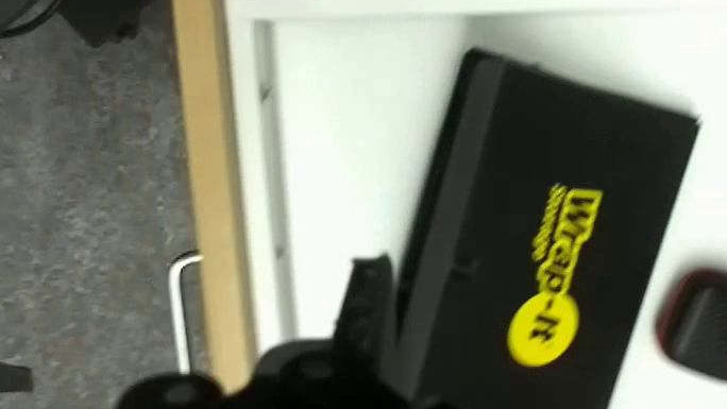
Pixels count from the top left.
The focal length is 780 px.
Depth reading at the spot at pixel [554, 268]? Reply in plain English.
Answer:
1.6 feet from the camera.
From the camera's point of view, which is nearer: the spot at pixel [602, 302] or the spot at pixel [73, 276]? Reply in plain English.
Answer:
The nearer one is the spot at pixel [602, 302].
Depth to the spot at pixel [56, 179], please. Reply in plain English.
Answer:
I'd say 4.0 feet.
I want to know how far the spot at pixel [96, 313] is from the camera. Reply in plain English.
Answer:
4.1 feet, roughly.
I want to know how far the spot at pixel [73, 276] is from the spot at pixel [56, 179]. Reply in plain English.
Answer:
It comes to 0.5 feet.
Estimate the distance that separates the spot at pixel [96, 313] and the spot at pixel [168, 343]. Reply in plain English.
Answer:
The distance is about 0.4 feet.
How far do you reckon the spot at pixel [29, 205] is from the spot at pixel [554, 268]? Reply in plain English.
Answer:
That's roughly 3.2 feet.
